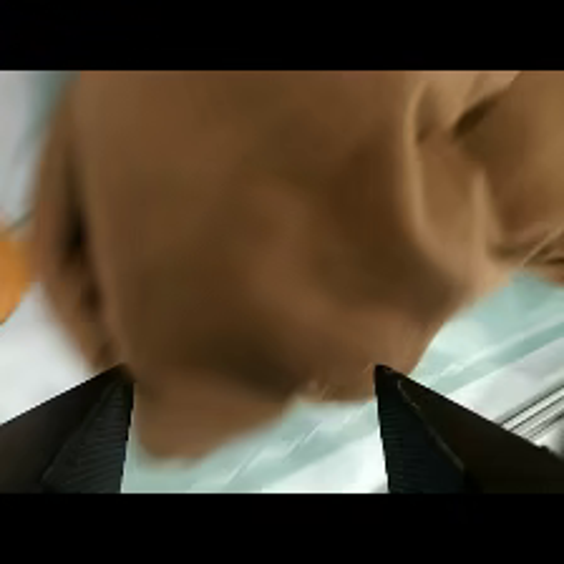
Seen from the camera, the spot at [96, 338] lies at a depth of two hundred eleven millimetres.
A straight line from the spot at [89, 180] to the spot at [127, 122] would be twenty-one millimetres long.
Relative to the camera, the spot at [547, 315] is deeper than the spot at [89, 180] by two hundred fifty-four millimetres.
